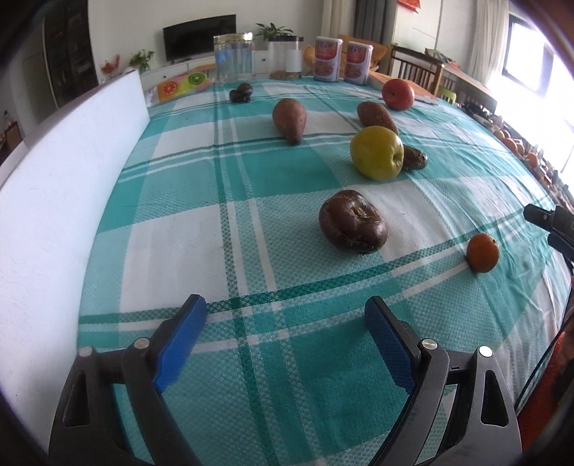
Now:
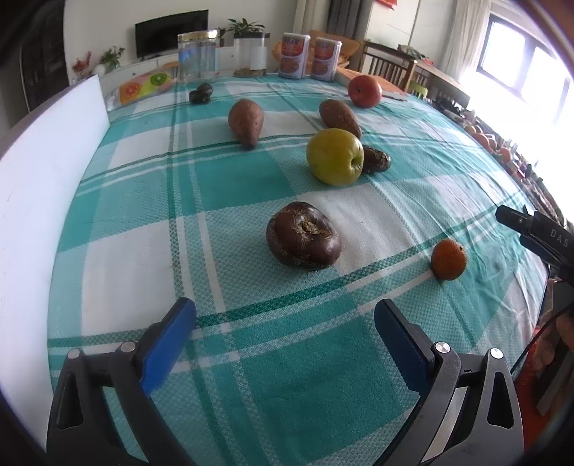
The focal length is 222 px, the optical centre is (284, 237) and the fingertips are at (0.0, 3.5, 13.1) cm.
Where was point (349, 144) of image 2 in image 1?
[391, 140]
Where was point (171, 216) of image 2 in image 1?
[222, 201]
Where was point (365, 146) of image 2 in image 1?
[403, 145]
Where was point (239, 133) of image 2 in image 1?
[284, 129]
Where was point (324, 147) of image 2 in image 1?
[368, 142]
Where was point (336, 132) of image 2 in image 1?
[379, 129]
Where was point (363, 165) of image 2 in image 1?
[403, 162]
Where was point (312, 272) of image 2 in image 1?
[361, 256]
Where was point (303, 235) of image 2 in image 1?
[355, 217]
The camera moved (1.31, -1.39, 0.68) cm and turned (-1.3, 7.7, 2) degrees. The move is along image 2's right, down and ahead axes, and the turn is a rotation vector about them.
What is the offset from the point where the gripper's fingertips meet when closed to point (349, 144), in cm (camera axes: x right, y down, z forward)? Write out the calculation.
Match in image 1: (391, 140)
Lens distortion: too large to triangulate
Depth by eye ≈ 16.1 cm
Right of the camera ≈ 5.2 cm
Down from the camera ≈ -7.4 cm
Offset = (right, down, depth) - fingertips = (5.2, -7.4, 16.1) - (0.0, 3.5, 13.1) = (5.2, -10.9, 3.0) cm
Between the fingers? no
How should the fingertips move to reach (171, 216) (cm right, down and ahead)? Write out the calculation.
Match in image 1: (222, 201)
Lens distortion: significant, but it mostly cancels in the depth
With the camera's turn undone = (222, 201) rotated by (1.3, -7.7, -2) degrees = (187, 197)
Parallax in y = 197 - 216 = -19 px
Pixels from centre = 197 - 237 = -40 px
Depth = (focal length × move down - pixels from centre × move ahead) / parallax = (222 × (-1.39) - (-40) × 0.68) / (-19) = (-308.58 - (-27.2)) / (-19) = -281.38 / (-19) = 14.8 cm
Right of the camera ≈ -8.3 cm
Down from the camera ≈ -1.5 cm
Offset = (right, down, depth) - fingertips = (-8.3, -1.5, 14.8) - (0.0, 3.5, 13.1) = (-8.3, -5.0, 1.7) cm
Between the fingers? no
